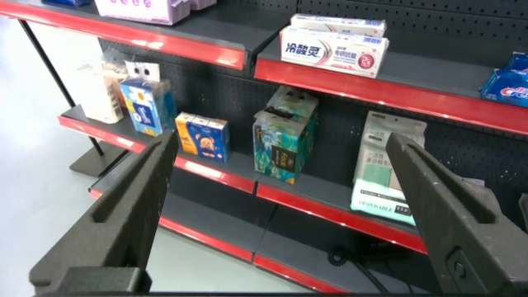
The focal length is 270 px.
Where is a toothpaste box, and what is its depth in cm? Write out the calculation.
Pixel: (349, 54)
Edges: (281, 46), (382, 58)
Apparent size = sqrt((382 - 281)^2 + (58 - 46)^2) = 102 px
Actual size: about 18.4 cm
Distance = focal length * actual size / apparent size = 270 * 18.4 / 102 = 48.7 cm
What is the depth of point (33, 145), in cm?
165.4
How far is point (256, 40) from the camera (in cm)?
59.1
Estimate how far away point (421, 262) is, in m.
0.998
